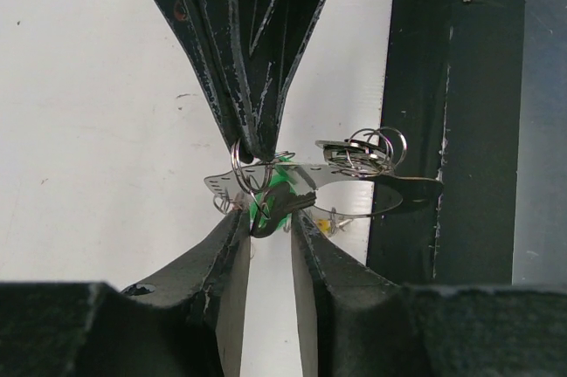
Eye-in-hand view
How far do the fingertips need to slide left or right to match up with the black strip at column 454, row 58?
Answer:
Right: 18.8 cm
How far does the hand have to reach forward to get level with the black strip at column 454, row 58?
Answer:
25.9 cm
